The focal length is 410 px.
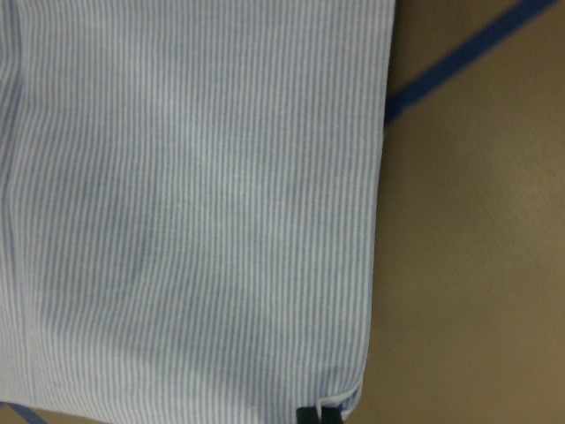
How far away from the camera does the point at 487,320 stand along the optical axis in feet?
0.653

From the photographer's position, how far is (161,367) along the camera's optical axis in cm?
20.1

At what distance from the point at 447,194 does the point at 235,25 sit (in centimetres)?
12.1

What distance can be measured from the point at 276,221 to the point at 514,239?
109 millimetres

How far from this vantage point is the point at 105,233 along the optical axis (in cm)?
20.1

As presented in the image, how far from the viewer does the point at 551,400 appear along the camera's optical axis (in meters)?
0.206

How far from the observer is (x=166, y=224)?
198 millimetres

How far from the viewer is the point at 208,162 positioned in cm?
18.6

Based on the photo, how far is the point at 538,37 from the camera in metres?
0.164

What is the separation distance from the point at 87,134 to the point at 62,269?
6.9cm

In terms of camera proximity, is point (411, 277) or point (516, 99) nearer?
point (516, 99)

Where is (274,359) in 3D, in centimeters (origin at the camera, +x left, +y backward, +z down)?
(0.4, -19.1, 7.0)

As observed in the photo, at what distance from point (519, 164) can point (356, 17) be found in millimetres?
95

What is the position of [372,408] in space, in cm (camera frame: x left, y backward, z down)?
(-4.9, -22.4, 10.8)

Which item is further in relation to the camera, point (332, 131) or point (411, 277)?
point (411, 277)

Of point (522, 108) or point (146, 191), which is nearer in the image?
point (522, 108)

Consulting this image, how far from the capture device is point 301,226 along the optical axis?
7.02 inches

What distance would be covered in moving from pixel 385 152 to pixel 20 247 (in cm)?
18.9

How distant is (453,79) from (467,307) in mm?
108

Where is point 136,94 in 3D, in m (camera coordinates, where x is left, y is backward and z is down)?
(0.068, -0.187, -0.053)

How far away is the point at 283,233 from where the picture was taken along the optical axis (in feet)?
0.593
